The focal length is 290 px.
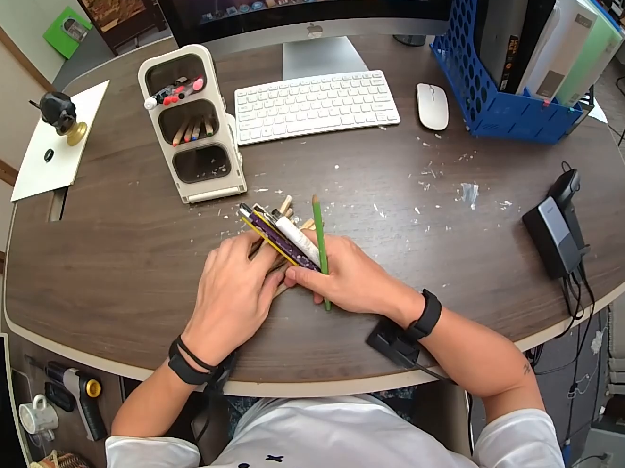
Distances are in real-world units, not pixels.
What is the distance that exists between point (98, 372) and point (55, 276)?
0.820 ft

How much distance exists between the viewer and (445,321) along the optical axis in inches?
11.95

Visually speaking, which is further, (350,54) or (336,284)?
(350,54)

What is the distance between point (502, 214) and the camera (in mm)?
415

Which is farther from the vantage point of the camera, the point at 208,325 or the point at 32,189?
the point at 32,189

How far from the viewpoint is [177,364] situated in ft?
0.929

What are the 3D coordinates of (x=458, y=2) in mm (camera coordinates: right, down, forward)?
(288, -418, 356)

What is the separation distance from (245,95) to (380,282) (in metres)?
0.398

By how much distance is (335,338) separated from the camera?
0.373m

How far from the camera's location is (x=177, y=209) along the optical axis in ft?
1.446

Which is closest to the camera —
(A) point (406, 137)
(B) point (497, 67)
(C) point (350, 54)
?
(B) point (497, 67)

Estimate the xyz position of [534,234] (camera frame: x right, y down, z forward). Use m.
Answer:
(0.392, 0.007, 0.400)

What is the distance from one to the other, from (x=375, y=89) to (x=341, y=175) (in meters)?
0.187

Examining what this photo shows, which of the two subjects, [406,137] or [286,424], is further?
[406,137]

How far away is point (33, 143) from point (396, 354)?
3.462ft

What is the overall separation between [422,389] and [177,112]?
72.7 cm

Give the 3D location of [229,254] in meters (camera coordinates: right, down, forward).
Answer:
(-0.100, 0.025, 0.339)

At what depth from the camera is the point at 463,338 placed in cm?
28.9

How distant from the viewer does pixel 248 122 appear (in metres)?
0.464

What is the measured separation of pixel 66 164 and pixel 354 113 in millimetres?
662

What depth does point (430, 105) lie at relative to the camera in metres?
0.453

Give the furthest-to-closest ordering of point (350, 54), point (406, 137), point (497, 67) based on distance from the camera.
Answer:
1. point (350, 54)
2. point (406, 137)
3. point (497, 67)

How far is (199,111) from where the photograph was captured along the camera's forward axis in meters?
0.426
